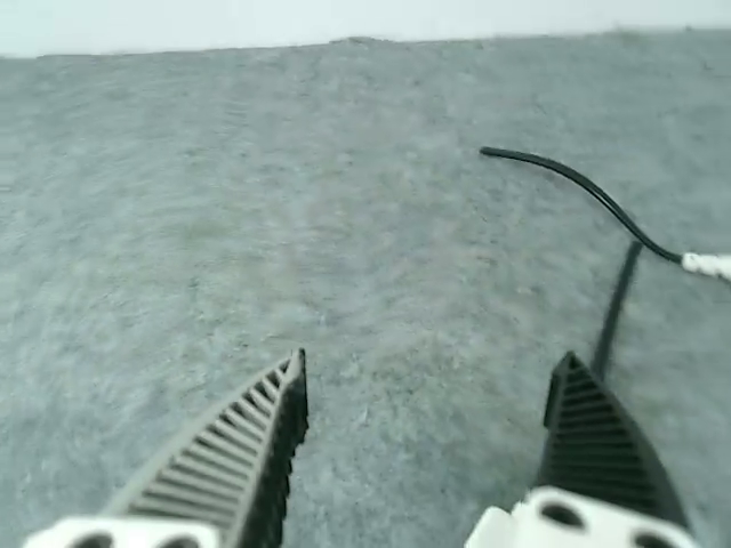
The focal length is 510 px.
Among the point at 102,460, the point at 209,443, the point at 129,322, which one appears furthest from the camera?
the point at 129,322

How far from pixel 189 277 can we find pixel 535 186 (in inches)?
7.39

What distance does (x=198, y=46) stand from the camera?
405mm

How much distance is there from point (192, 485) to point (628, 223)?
23.5 cm

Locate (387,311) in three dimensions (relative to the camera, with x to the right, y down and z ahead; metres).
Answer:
(0.012, 0.017, 0.242)

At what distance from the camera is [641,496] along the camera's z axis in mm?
79

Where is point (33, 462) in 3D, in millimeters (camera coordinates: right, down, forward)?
(-141, 80, 221)

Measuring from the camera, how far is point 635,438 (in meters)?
0.091

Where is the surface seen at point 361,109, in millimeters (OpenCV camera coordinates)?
(-1, -105, 325)

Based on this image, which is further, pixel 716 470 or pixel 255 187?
pixel 255 187

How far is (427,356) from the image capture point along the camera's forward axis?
227mm

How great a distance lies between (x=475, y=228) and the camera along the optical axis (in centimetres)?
26.3

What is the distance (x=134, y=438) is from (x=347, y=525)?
9.9cm

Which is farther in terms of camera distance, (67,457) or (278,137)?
(278,137)

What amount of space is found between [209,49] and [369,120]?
15.1 centimetres

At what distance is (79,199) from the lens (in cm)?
30.9

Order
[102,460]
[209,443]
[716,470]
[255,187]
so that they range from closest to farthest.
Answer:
1. [209,443]
2. [716,470]
3. [102,460]
4. [255,187]

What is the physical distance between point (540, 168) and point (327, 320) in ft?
0.472

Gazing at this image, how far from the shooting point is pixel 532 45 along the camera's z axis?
1.125 ft

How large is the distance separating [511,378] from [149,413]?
6.21 inches

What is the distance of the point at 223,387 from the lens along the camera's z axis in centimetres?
23.0

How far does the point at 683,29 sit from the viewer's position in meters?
0.335

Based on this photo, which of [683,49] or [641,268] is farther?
[683,49]
